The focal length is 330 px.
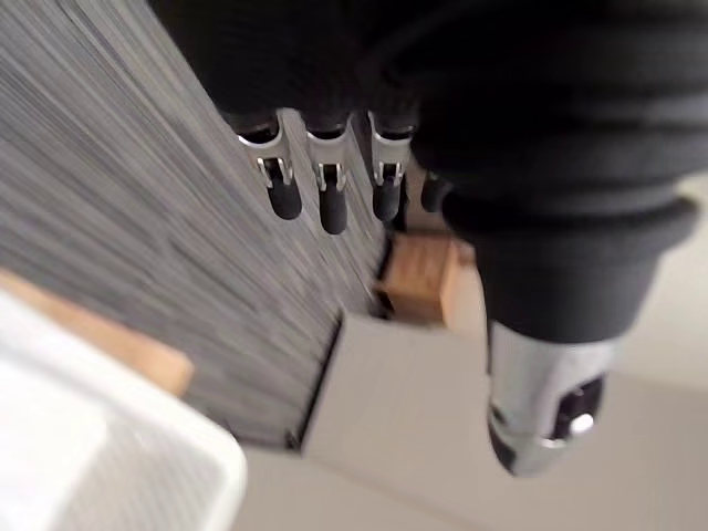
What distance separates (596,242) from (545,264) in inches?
0.48

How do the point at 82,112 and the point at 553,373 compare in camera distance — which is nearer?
the point at 553,373

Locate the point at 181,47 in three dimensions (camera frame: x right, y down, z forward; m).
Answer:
(-0.050, -0.063, 0.092)

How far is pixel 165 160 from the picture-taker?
81.6cm

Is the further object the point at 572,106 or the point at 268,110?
the point at 268,110

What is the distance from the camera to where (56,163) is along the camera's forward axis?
635 millimetres

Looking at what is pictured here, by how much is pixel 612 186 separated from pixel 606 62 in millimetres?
25

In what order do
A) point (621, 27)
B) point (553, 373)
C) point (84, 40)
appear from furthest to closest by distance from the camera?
point (84, 40), point (553, 373), point (621, 27)

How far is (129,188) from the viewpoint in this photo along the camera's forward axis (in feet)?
2.496

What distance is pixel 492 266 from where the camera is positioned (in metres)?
0.100

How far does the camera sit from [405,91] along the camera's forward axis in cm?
8.4

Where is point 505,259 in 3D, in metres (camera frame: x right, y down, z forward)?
(0.040, -0.005, 0.094)

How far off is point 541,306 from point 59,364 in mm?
231

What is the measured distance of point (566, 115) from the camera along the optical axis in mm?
67

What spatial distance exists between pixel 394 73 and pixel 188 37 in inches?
2.16

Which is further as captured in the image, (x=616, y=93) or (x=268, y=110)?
(x=268, y=110)

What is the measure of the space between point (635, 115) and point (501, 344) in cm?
8.3

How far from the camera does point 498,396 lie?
15.3 cm

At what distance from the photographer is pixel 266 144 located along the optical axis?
139 millimetres

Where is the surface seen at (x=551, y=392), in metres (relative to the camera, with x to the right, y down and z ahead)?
(0.072, 0.044, 0.128)

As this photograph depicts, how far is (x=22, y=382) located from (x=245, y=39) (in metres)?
0.282

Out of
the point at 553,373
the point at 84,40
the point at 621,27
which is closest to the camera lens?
the point at 621,27

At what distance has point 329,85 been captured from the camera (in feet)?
0.299
